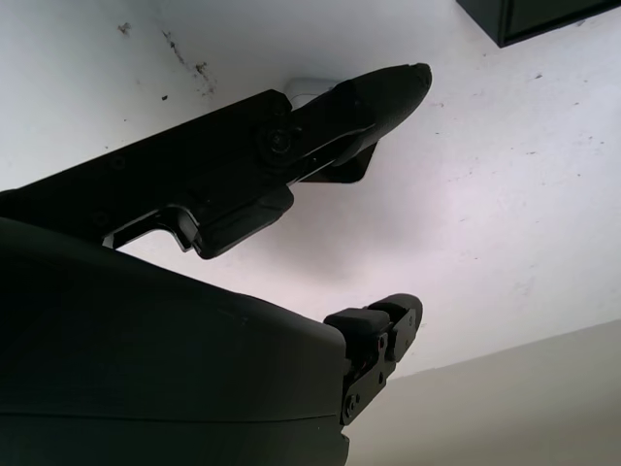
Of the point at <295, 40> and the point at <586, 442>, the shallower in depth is the point at <295, 40>.
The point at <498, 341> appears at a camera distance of 51cm.
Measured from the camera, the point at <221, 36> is 15cm away.
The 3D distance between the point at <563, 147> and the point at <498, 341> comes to 36cm.
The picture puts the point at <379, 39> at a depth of 16cm.
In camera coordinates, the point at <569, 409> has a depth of 60cm.
